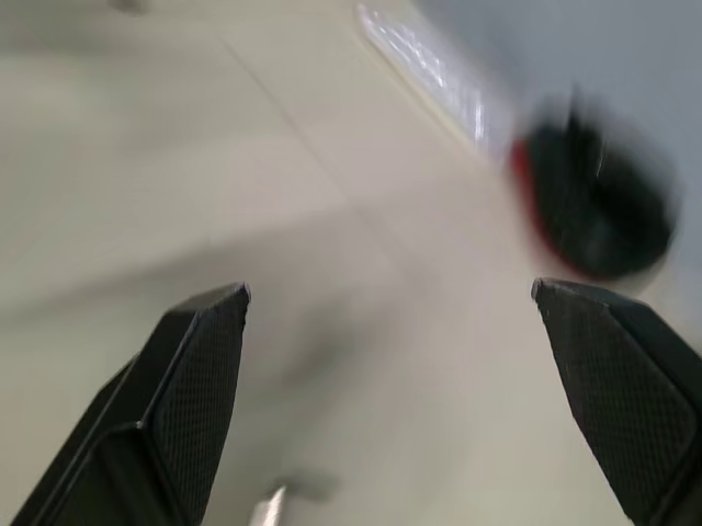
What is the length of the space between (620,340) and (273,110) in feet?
1.012

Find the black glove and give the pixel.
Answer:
[598, 214]

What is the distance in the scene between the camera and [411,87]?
1.547 ft

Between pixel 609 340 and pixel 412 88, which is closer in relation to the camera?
pixel 609 340

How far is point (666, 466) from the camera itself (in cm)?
6.1

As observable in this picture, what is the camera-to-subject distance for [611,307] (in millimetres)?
75

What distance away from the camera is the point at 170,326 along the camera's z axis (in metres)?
0.072

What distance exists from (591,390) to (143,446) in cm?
7.5

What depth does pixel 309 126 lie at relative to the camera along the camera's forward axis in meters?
0.347

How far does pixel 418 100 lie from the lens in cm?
46.6

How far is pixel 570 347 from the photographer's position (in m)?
0.086

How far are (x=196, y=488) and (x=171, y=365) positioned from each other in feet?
0.071

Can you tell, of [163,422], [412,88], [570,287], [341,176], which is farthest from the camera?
[412,88]

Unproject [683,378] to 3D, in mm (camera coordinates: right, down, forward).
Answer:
(47, 16, 60)

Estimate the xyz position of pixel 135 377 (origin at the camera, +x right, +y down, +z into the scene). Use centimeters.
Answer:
(-3.1, 1.7, 6.3)

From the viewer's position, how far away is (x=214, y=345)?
0.078m

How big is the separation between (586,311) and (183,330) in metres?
0.072

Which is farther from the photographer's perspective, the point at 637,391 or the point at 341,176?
the point at 341,176
